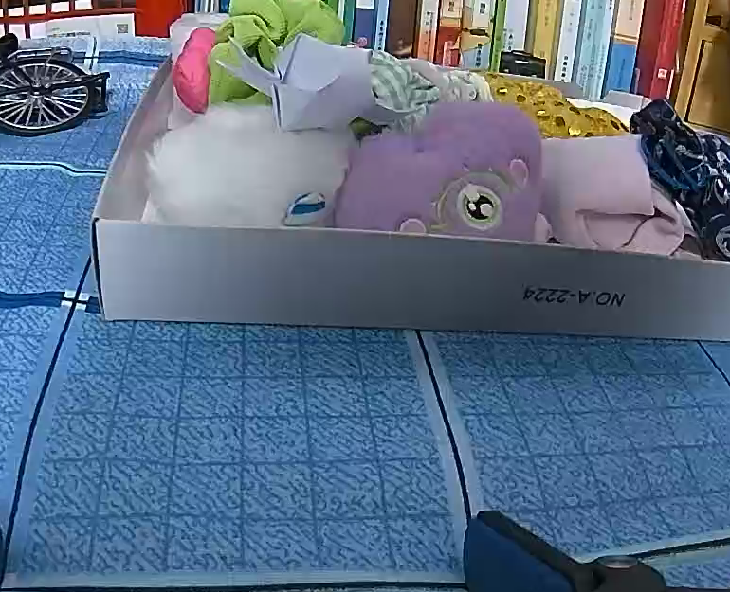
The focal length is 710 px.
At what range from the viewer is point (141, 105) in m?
0.279

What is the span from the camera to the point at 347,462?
172mm

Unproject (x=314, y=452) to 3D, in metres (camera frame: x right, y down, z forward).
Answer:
(-0.012, 0.039, 0.173)

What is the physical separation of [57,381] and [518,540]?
131 mm

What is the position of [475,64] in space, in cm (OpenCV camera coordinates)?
(8.8, -17.5, 51.5)

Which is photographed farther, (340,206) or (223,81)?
(223,81)

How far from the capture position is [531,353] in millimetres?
220

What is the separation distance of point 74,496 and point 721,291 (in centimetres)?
21.4

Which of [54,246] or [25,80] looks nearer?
[54,246]

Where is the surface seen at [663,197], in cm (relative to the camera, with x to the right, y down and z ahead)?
(11.8, -4.0, 26.0)

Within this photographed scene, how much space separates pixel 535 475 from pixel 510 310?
60 millimetres

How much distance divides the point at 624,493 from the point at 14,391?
0.167 metres

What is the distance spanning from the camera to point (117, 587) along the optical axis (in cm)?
13.1

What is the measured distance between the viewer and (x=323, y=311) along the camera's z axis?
0.694 feet

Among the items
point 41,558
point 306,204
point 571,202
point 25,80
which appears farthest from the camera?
point 25,80

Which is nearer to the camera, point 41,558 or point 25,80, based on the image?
point 41,558

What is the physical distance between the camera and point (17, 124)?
351 mm

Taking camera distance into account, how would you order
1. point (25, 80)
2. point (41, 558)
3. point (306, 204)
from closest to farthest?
point (41, 558)
point (306, 204)
point (25, 80)

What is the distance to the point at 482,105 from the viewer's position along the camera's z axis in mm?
254

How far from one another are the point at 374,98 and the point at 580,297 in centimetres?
9.8

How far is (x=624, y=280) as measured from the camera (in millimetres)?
220

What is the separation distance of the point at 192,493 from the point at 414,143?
0.145 metres

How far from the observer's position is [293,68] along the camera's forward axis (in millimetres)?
236
